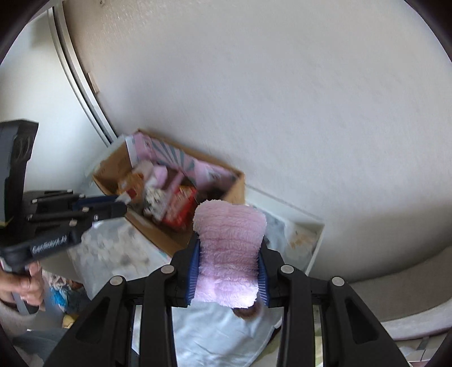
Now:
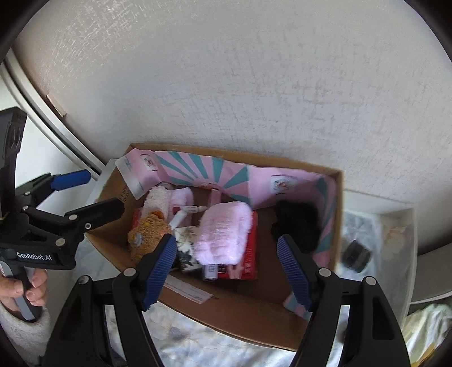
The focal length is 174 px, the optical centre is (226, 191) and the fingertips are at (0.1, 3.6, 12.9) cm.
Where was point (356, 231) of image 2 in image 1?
[269, 227]
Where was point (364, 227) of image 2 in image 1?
[276, 227]
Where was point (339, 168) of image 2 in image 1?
[244, 171]
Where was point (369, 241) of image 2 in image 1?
[277, 239]
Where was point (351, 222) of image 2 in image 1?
[267, 219]
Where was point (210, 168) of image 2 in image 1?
[179, 156]
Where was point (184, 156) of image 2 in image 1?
[166, 145]
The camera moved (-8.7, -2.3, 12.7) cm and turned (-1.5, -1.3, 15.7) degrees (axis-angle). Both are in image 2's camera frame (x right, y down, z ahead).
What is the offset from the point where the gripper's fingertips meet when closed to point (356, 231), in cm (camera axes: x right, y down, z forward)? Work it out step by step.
Match in image 1: (269, 227)
Lens distortion: too large to triangulate
Estimated depth: about 19.3 cm
Right of the camera: about 18.7 cm
Down from the camera: about 5.7 cm
From the fingertips = (right, down, depth) - fingertips = (18.7, 5.7, 19.3) - (0.1, 3.6, 12.9) = (18.6, 2.1, 6.4) cm
Would the fingertips close on that exact spot? no
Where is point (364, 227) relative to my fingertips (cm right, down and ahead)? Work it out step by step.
Match in image 1: (276, 227)
Lens distortion: too large to triangulate
Estimated depth: about 19.2 cm
Right of the camera: about 20.3 cm
Down from the camera: about 5.3 cm
From the fingertips = (right, down, depth) - fingertips = (20.3, 5.3, 19.2) - (0.1, 3.6, 12.9) = (20.2, 1.7, 6.3) cm
Would the fingertips close on that exact spot? no
